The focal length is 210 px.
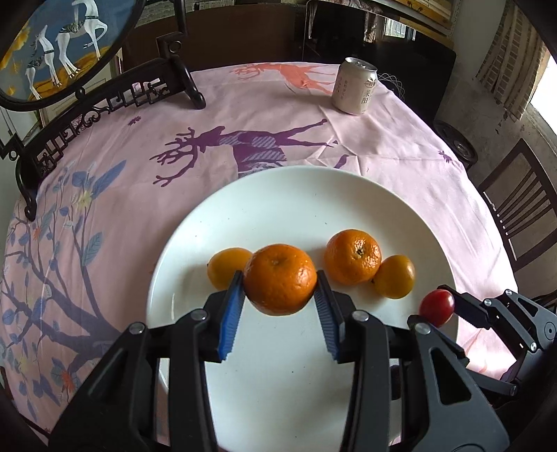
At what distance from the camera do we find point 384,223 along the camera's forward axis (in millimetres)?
188

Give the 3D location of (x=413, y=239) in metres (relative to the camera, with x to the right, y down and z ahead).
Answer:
(0.129, 0.018, 0.175)

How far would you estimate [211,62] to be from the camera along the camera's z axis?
739 mm

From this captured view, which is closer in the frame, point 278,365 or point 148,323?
point 148,323

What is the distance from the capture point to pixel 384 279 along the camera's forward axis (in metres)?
0.148

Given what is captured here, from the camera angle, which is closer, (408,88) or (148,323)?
(148,323)

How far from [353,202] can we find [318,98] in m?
0.237

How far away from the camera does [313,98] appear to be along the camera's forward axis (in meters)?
0.326

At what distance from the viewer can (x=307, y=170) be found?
0.192m

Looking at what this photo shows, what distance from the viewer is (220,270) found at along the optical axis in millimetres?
136

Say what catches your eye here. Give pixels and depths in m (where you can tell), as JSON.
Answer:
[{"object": "pink tablecloth", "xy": [400, 145], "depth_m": 0.266}, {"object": "drink can", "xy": [354, 90], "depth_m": 0.272}, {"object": "tangerine", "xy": [352, 256], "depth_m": 0.146}, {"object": "white plate", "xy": [285, 198], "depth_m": 0.191}, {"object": "large mandarin", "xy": [280, 278], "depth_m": 0.100}, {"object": "framed deer screen", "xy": [63, 52]}]

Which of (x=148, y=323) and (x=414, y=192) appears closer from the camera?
(x=148, y=323)

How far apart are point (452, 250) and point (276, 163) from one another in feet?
0.773

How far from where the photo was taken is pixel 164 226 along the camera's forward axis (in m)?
0.183

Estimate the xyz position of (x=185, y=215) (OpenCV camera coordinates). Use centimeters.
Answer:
(-8.9, -0.5, 19.1)

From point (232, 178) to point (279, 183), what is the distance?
0.186 feet

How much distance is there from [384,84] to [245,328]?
4.047 ft

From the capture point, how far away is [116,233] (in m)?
0.177
